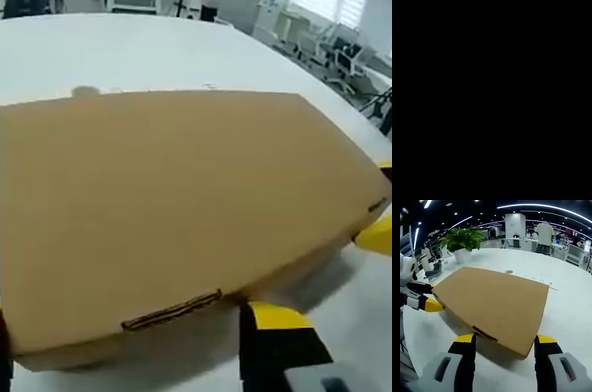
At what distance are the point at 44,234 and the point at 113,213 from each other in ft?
0.095

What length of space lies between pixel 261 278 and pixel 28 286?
3.56 inches

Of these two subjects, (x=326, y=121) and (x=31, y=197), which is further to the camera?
(x=326, y=121)

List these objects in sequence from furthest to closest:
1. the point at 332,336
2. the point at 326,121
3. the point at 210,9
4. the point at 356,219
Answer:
the point at 210,9 > the point at 326,121 > the point at 332,336 > the point at 356,219

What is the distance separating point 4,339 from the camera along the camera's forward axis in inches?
2.73

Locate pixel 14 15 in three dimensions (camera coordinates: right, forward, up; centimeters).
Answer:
(-150.2, 173.6, 163.1)

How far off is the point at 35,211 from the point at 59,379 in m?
0.111

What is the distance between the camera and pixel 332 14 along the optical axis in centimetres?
362.5

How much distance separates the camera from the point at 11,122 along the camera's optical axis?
0.130 meters

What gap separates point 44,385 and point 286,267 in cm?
15.1

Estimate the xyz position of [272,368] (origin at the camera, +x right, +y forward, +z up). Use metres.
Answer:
(0.026, 0.071, -0.050)

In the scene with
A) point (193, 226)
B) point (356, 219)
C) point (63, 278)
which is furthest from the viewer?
point (356, 219)

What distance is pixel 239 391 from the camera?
6.26 inches

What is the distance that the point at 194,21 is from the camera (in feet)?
2.907

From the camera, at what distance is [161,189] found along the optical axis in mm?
126

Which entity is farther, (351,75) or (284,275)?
(351,75)

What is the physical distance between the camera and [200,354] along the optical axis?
17.1 cm

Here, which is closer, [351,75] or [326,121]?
[326,121]

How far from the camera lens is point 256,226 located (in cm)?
12.9

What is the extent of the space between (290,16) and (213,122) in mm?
4460

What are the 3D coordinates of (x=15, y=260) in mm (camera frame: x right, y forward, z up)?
(-64, 85, -25)

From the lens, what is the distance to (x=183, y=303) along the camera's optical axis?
9.6 cm

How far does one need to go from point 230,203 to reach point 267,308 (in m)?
0.051
